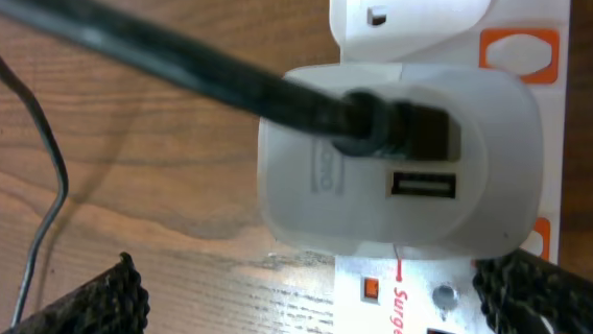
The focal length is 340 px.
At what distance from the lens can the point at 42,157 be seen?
228 mm

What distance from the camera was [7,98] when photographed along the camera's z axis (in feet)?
0.796

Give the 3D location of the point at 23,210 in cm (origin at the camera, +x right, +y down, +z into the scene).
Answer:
(-19.3, 3.1, 24.0)

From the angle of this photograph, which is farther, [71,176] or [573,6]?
[71,176]

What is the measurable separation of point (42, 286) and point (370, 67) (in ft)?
0.876

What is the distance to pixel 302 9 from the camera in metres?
0.146

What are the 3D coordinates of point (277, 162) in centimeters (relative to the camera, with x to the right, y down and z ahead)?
(-0.5, -0.1, 8.9)

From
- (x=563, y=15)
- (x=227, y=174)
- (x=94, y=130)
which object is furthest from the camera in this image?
(x=94, y=130)

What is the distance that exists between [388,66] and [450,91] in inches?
0.67

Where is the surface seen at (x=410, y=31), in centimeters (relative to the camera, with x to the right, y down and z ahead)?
(3.4, -4.0, 10.0)

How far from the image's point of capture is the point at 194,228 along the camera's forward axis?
6.92 inches

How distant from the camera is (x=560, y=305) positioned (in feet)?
0.219

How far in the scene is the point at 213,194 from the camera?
0.170m

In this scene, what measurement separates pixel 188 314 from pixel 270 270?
58 millimetres

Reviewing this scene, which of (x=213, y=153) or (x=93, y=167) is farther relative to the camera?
(x=93, y=167)

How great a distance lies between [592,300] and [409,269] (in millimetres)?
49

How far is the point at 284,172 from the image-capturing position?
8.8 centimetres

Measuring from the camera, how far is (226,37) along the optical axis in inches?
6.41

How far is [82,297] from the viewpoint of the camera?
0.246ft

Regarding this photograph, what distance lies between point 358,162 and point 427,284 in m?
0.053

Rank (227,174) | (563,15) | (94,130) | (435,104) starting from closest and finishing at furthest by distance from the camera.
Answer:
(435,104) → (563,15) → (227,174) → (94,130)

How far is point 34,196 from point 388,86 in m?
0.259

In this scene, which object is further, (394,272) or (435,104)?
(394,272)
